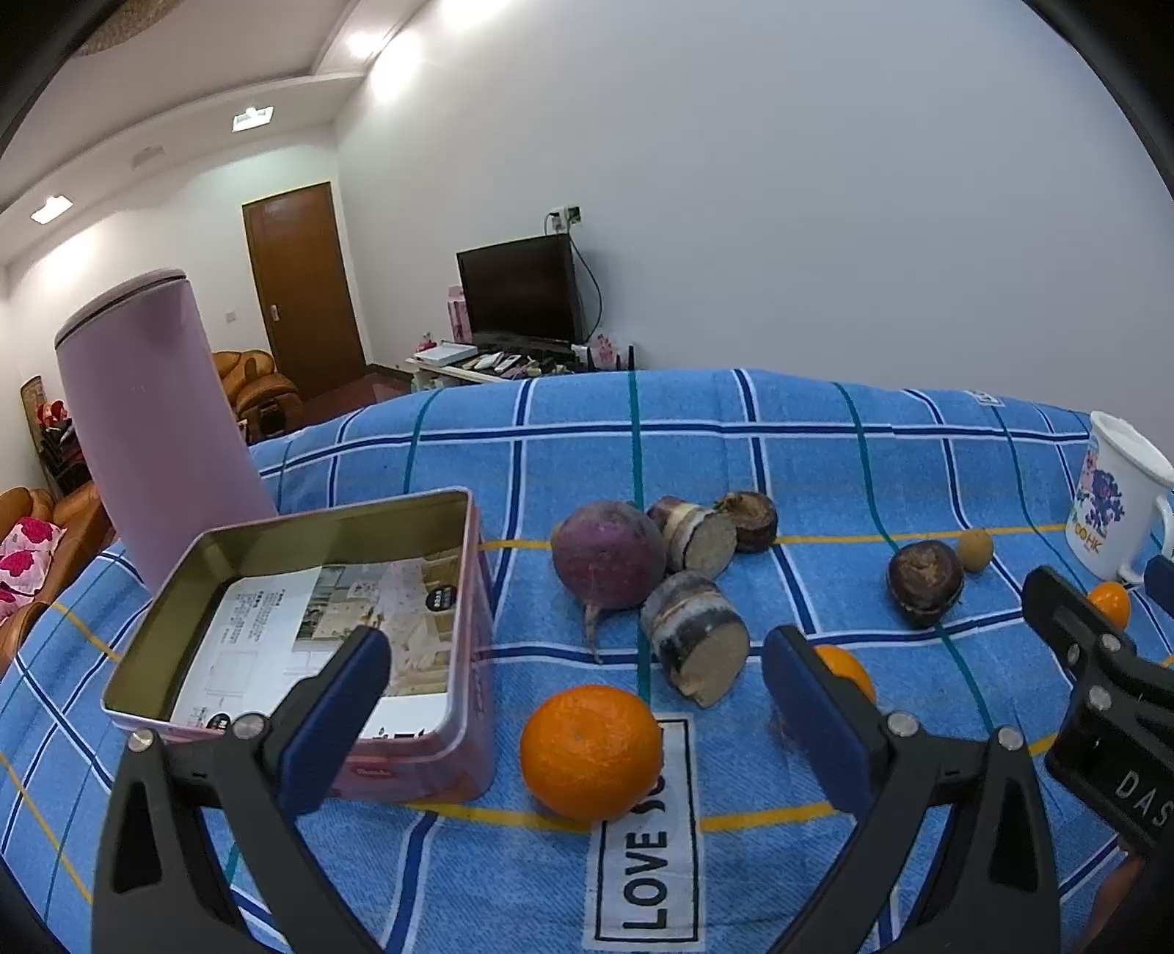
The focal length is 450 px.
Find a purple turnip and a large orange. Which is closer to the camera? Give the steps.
Purple turnip: pixel (609, 551), depth ≈ 19.1 cm
Large orange: pixel (593, 740), depth ≈ 12.2 cm
Comparison: 12.2 < 19.1
Answer: large orange
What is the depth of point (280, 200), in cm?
275.7
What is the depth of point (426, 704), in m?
0.17
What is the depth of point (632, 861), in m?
0.11
